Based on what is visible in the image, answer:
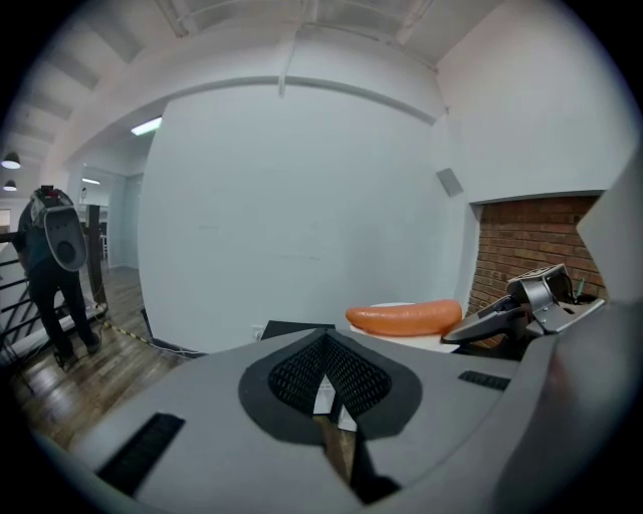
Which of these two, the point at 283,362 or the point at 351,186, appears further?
the point at 351,186

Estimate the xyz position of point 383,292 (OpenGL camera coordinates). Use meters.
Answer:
(0.414, -0.251, -0.971)

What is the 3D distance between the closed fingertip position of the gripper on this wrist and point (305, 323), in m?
0.887

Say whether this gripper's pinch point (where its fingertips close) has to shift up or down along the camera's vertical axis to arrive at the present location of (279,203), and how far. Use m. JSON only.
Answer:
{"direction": "up", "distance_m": 0.352}

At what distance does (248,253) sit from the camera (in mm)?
835

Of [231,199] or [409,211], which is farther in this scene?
[409,211]

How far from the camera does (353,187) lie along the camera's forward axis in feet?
2.819

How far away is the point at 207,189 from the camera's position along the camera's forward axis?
2.458ft

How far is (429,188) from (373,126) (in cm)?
59.0

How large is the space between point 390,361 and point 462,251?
1259 mm

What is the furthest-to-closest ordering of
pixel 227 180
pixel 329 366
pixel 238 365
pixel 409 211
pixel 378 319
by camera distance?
pixel 409 211 > pixel 227 180 > pixel 378 319 > pixel 329 366 > pixel 238 365

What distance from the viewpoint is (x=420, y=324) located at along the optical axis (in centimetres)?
16.7

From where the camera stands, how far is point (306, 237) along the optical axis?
0.866 m

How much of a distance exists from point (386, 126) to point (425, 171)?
42.5 cm

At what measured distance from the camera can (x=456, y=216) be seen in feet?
2.938

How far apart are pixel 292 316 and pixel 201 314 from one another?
0.642 meters

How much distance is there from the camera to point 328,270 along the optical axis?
0.905 meters

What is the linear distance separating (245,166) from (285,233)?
47.6 centimetres

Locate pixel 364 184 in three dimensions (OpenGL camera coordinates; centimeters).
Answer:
(25.9, 44.1, -86.5)

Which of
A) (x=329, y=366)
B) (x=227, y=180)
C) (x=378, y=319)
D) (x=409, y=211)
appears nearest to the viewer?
(x=329, y=366)

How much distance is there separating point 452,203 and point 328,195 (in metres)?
0.974

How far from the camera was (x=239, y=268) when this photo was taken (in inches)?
32.99

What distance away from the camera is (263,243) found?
83.9 centimetres

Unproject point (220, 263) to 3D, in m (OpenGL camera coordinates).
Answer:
(-0.613, -0.048, -0.818)

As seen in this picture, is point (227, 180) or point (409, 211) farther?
point (409, 211)

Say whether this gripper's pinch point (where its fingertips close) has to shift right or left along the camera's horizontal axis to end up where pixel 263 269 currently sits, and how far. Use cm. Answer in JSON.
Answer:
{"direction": "left", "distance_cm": 35.1}

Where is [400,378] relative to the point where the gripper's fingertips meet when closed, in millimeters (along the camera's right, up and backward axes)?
(25, 1, 60)
